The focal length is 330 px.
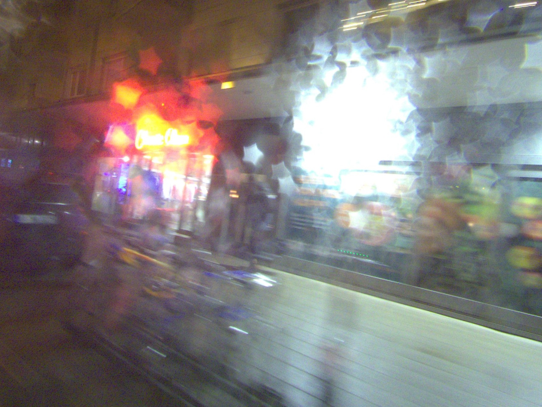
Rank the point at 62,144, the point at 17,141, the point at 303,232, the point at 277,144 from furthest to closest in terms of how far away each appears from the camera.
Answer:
the point at 17,141 > the point at 62,144 > the point at 277,144 > the point at 303,232

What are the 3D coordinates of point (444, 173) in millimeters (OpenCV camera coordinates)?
(2975, -498, 5755)

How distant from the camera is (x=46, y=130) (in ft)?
53.3

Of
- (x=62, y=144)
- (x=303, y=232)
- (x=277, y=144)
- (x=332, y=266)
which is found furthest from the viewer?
(x=62, y=144)

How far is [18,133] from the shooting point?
1827 centimetres

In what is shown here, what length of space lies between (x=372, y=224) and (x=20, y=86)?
19.7 meters

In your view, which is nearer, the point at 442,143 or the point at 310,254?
the point at 442,143

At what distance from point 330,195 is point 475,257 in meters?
2.80

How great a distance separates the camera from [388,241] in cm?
619

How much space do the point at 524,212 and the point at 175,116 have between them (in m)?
5.48

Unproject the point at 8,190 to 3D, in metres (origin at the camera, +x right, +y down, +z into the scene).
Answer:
(-3.59, -0.17, 4.58)

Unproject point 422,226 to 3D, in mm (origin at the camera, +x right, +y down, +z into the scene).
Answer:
(2658, 393, 5865)

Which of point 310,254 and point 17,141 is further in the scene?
point 17,141

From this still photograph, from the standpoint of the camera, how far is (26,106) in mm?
13771

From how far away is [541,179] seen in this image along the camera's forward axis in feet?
16.3

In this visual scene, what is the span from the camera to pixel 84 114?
11.4 m

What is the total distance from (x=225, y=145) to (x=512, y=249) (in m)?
6.61

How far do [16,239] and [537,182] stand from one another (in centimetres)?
755

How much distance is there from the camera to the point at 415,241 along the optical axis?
5.91 metres

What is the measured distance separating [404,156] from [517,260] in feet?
7.79

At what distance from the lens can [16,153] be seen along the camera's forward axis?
1851 centimetres

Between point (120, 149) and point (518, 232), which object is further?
point (120, 149)

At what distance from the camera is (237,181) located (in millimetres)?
8952
